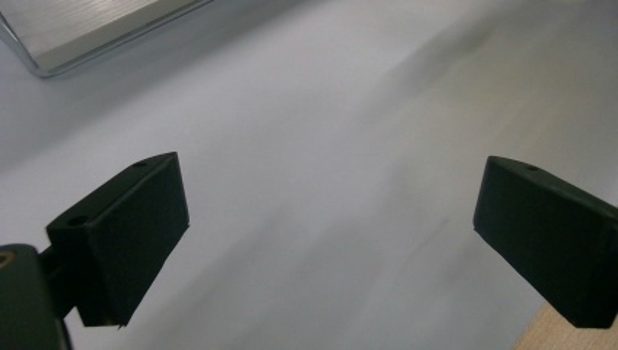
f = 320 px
**Question:** i need the depth for the surface at x=461, y=105
Use centimeters.
**Answer:** It's roughly 16.7 centimetres from the lens.

**Question:** Say the depth of the surface at x=579, y=185. Use centimeters.
**Answer:** Estimated at 14.4 centimetres.

**Question:** Checking: how far is the surface at x=550, y=57 from my camera right now? Use centimeters.
**Answer:** 18.6 centimetres or so.

**Question:** How far off is the surface at x=159, y=72 from whoever took this picture? Use centimeters.
**Answer:** Close to 17.6 centimetres.

